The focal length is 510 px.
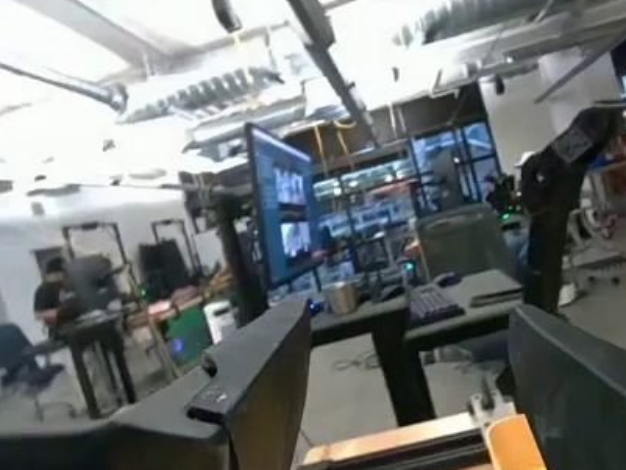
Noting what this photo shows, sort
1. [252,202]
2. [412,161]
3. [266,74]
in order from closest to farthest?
1. [252,202]
2. [266,74]
3. [412,161]

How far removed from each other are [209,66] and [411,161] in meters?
2.151

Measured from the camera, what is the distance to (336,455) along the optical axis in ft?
2.752

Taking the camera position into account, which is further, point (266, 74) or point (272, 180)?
point (266, 74)

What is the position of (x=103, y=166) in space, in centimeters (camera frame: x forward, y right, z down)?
(553.4, -213.8, -71.1)

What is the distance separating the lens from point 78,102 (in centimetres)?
483.6

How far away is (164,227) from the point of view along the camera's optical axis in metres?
5.581

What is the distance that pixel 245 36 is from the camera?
454.3 cm

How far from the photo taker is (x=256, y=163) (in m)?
1.288

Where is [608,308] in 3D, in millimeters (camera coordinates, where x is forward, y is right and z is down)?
(3531, 2206, 550)

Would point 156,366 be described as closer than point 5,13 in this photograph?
No

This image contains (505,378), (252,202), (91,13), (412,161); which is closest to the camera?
(505,378)

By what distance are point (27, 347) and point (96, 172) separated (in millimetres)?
1815

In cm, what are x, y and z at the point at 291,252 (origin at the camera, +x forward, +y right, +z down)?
(148.2, -5.7, 5.0)

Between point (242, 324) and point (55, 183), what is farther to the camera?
point (55, 183)

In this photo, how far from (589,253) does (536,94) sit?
179.8 centimetres

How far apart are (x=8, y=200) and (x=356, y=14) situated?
12.391 feet

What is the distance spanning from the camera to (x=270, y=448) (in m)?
0.076

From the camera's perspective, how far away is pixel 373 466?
753mm

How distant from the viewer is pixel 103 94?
4.589m

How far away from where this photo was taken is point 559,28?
4.933 m

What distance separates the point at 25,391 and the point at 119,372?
3.785ft

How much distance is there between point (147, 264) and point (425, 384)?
4311mm
